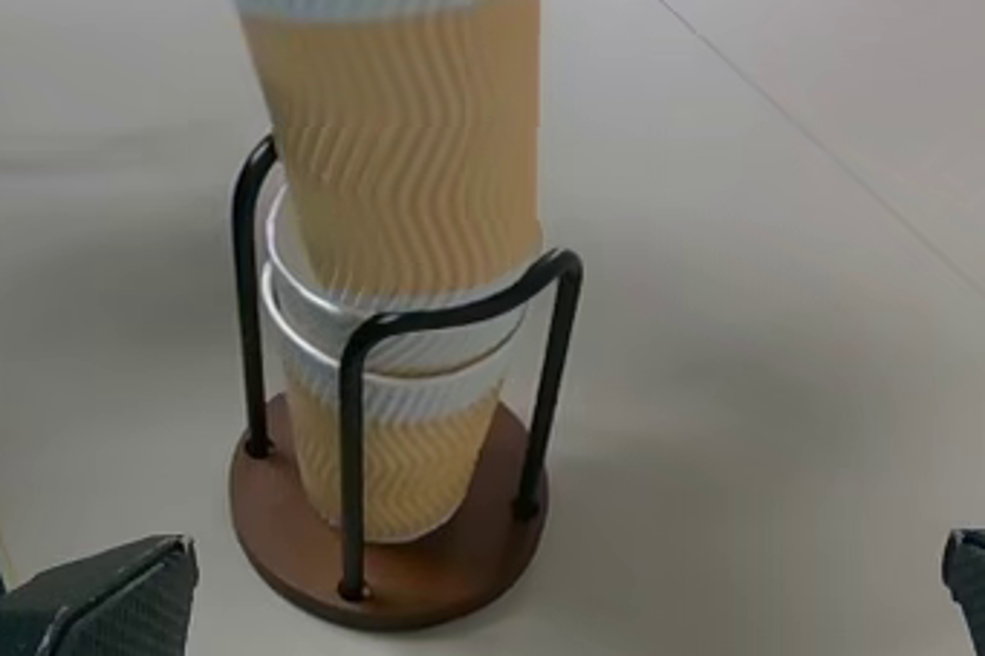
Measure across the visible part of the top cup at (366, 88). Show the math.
Real size ≈ 5.9 cm
Edges: (269, 107), (538, 55)
Size in pixels = √((538 - 269)² + (107 - 55)²) = 274 px
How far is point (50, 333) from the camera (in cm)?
39.7
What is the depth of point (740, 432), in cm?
40.0
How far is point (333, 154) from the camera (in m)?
0.244
